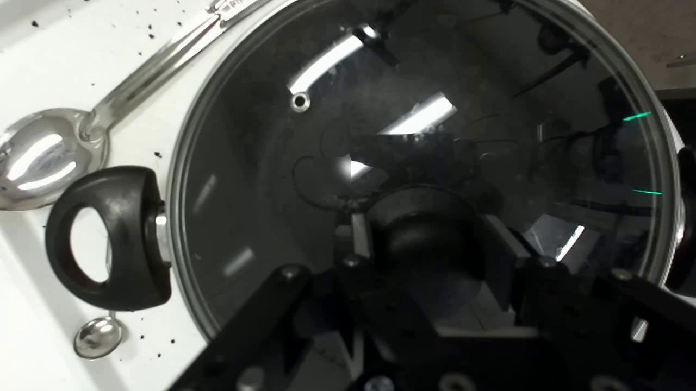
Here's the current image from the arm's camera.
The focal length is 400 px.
1. To move the view from the lid over to the pot handle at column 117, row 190, should the frame pan left or right?
left
2. Which should a helper touch first if told to work through the objects from right to left in this photo, the lid or the pot handle?
the lid
3. Treating the image as a 2D array with row 0 at the bottom, is the pot handle in a higher-numbered row than the lid?
no
